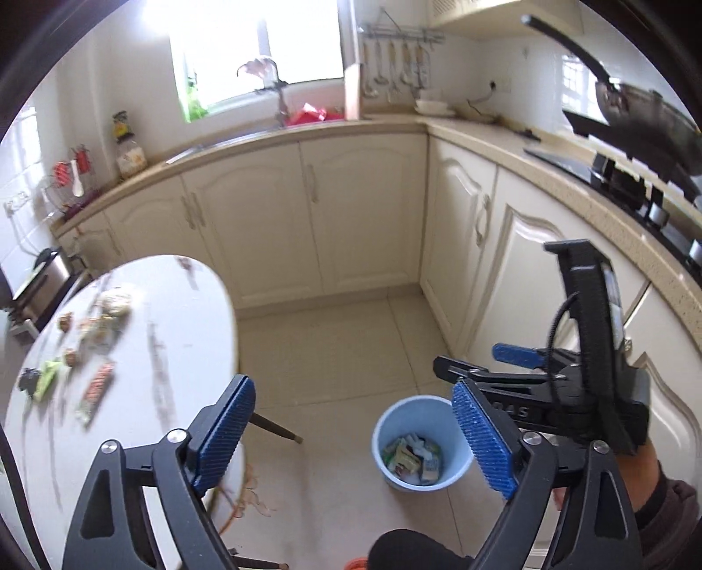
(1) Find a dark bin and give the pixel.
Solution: I'd need a view that shows the dark bin, and this one doesn't.
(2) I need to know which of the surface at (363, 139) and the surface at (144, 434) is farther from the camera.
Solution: The surface at (363, 139).
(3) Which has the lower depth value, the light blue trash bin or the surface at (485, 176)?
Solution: The surface at (485, 176).
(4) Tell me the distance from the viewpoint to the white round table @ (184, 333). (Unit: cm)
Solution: 26.9 cm.
